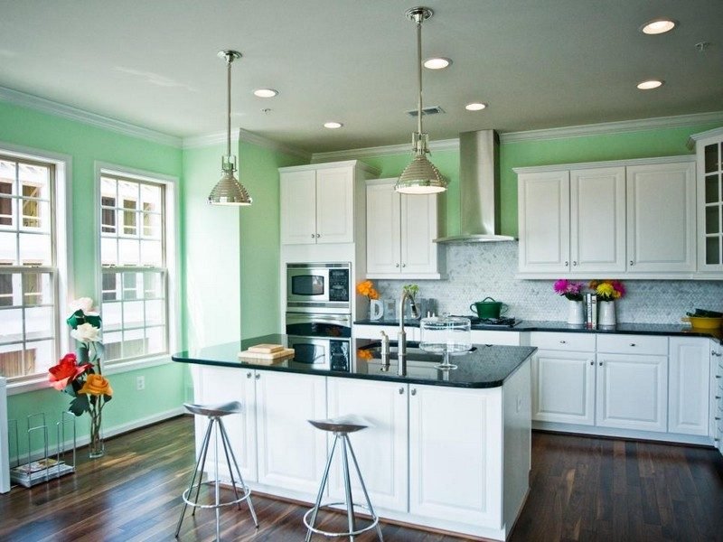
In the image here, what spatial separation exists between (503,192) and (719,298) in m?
2.01

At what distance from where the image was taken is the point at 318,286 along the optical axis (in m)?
5.50

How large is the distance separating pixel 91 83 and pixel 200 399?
2.23m

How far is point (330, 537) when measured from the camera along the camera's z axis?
9.43ft

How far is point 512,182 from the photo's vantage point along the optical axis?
5.34 meters

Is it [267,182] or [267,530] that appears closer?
[267,530]

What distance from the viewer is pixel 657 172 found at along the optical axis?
4.57 m

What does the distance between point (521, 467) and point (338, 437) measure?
3.55 ft

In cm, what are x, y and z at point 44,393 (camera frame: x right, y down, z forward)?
(-232, 90, 414)

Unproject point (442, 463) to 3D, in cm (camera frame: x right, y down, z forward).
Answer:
(40, 96, 280)

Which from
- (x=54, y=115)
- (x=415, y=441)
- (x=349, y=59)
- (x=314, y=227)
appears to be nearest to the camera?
(x=415, y=441)

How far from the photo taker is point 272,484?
325cm

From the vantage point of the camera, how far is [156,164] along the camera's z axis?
16.9 feet

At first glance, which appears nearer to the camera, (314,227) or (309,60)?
(309,60)

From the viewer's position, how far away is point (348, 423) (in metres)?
2.64

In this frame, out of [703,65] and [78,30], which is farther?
[703,65]

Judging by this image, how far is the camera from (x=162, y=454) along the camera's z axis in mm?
4207

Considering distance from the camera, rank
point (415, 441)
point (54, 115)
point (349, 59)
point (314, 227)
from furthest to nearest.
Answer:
point (314, 227), point (54, 115), point (349, 59), point (415, 441)

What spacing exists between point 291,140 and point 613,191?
2.96m

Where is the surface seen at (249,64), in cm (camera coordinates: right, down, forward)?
(-68, -126, 346)

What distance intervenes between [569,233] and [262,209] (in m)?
2.82

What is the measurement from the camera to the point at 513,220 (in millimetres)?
5348

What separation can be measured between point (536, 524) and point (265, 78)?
3113 mm
